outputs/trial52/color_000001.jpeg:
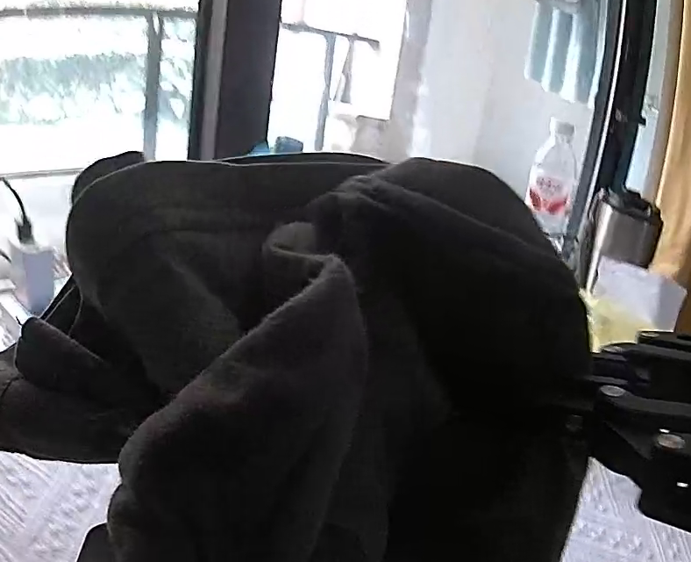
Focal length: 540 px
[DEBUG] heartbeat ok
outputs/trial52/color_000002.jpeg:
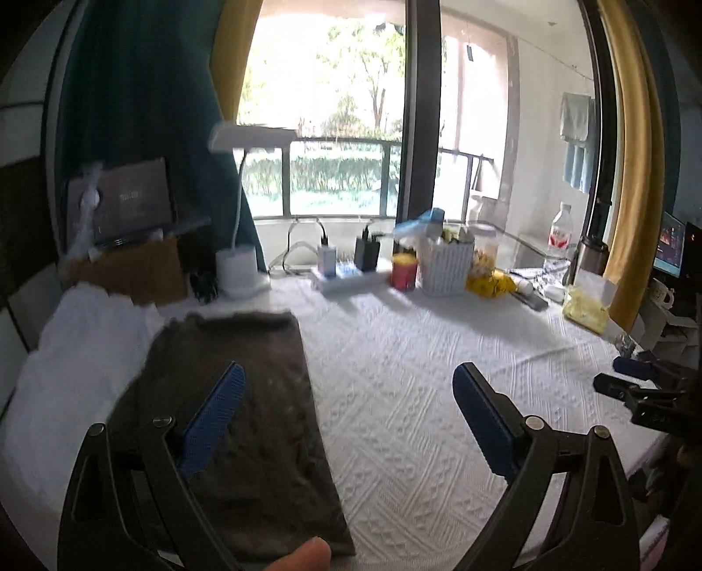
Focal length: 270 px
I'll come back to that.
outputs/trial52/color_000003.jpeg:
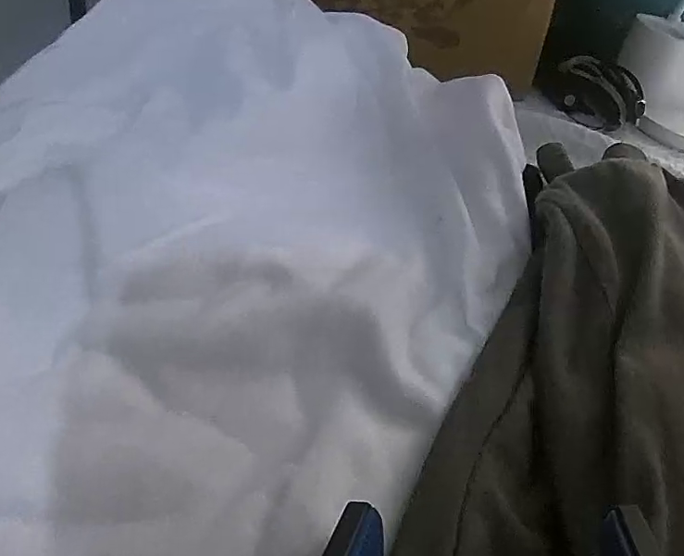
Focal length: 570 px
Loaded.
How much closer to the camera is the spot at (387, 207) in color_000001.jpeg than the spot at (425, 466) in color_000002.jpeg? 8.0 centimetres
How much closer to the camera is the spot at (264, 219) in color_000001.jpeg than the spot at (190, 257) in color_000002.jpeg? 35.1 centimetres
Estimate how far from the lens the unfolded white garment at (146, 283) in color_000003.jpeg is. 15.2 centimetres
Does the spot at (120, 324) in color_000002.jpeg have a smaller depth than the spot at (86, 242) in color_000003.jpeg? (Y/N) N
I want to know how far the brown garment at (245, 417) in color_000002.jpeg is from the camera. 24.1 centimetres
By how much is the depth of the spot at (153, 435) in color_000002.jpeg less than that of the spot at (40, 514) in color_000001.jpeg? 18.6 centimetres
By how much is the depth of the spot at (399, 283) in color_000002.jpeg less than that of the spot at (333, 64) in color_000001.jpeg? 171.5 centimetres
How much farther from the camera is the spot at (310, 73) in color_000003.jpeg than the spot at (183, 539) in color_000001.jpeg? 13.4 centimetres
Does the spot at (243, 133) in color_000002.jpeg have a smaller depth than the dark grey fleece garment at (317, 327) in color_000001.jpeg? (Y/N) N
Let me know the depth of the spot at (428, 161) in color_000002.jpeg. 54.4 centimetres
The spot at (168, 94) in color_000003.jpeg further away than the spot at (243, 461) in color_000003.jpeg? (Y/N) Y
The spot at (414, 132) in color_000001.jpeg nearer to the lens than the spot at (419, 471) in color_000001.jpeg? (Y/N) N
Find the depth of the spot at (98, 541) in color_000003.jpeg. 11.2 centimetres
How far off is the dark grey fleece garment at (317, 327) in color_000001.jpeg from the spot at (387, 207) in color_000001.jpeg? 5.0 centimetres
